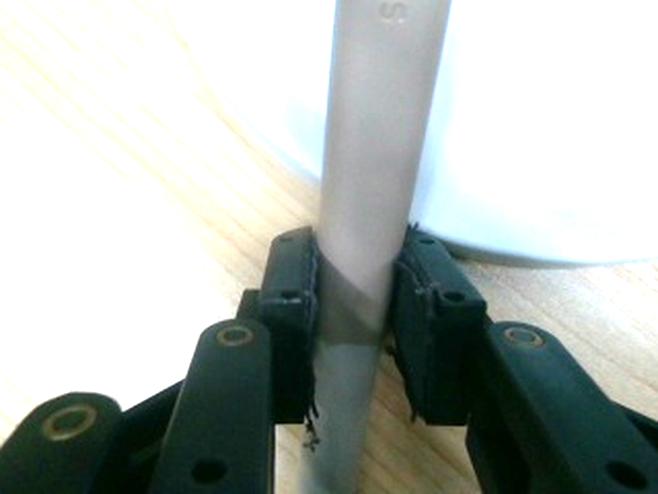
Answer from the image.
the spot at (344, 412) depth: 3.5 in
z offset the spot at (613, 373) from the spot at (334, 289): 1.1 in
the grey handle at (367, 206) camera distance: 3.0 in
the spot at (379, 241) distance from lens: 3.2 in
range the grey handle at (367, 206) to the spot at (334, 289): 0.7 in
